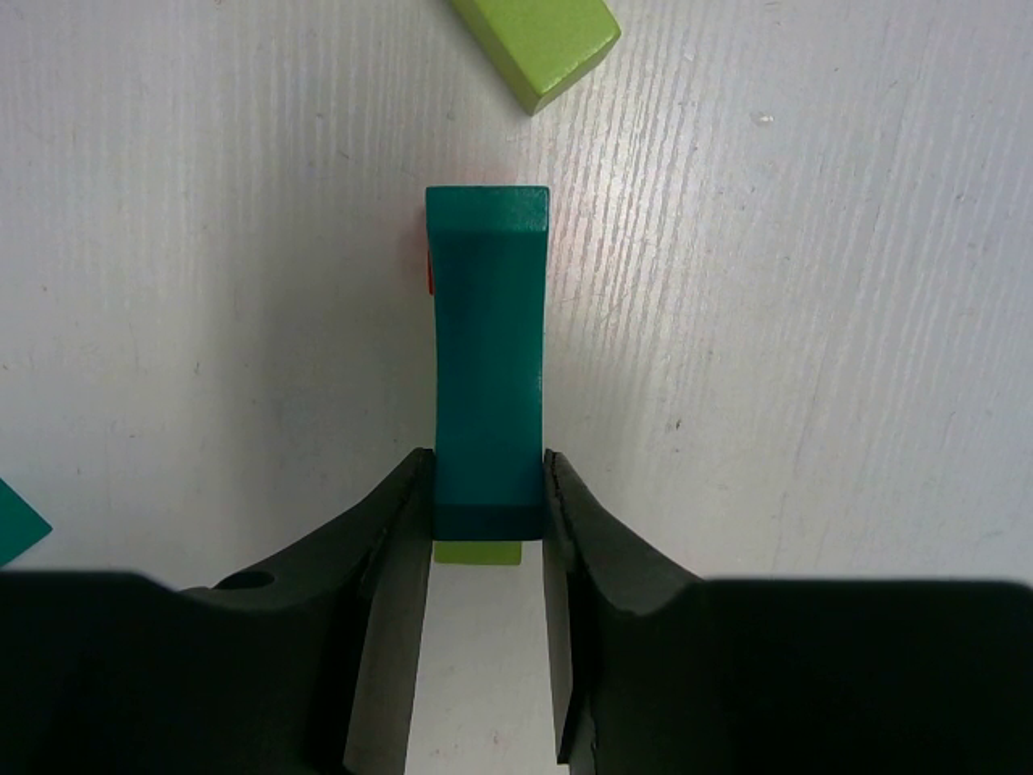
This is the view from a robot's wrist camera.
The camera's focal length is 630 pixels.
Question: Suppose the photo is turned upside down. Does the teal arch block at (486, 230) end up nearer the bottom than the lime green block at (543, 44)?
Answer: no

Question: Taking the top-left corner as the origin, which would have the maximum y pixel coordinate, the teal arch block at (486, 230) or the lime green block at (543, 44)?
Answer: the teal arch block

